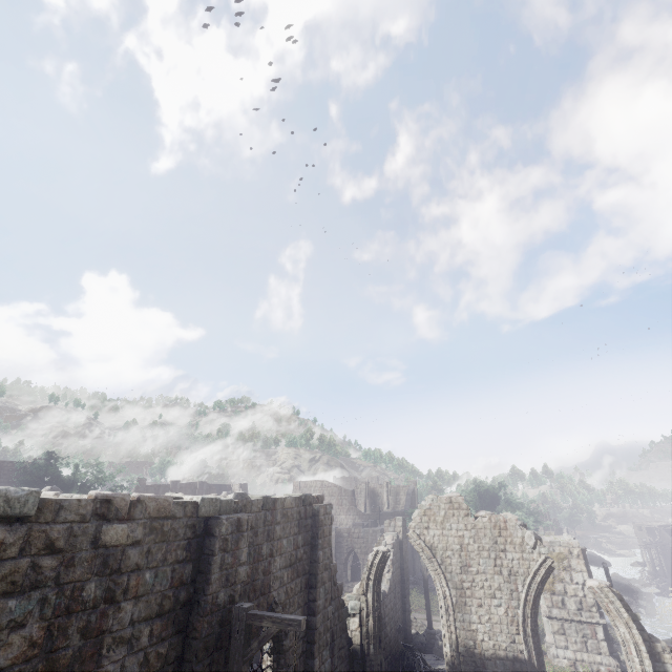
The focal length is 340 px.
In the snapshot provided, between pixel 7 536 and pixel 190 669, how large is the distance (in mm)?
4609

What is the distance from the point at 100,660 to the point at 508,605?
535 inches

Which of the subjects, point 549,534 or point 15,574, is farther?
point 549,534

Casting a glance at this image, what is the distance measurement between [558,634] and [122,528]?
82.5 ft

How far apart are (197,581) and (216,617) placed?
0.87 m

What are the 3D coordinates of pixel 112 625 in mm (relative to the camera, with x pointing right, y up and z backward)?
(-3759, -4873, -5660)

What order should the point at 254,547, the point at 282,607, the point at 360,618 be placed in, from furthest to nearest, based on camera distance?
1. the point at 360,618
2. the point at 282,607
3. the point at 254,547

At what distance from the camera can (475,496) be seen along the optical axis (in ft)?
167

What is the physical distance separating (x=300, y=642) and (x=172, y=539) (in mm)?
6881

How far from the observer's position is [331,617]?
12656 millimetres

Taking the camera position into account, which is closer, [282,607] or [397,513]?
[282,607]

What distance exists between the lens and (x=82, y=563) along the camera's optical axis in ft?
17.6

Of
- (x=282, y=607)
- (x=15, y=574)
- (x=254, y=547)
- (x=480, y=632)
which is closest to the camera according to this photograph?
(x=15, y=574)

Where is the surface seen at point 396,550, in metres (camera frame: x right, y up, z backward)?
(4.00, -14.23, -22.27)

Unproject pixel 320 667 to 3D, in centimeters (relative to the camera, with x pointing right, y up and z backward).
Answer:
(-49, -1066, -1081)

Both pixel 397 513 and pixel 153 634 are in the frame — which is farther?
pixel 397 513

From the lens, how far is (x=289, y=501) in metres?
11.1

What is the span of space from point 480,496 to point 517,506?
4866mm

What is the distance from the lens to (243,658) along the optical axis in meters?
6.60

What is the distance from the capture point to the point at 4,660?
14.4 feet

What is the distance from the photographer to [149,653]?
20.1 feet

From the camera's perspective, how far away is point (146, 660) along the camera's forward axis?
606 cm

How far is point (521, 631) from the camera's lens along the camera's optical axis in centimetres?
1213
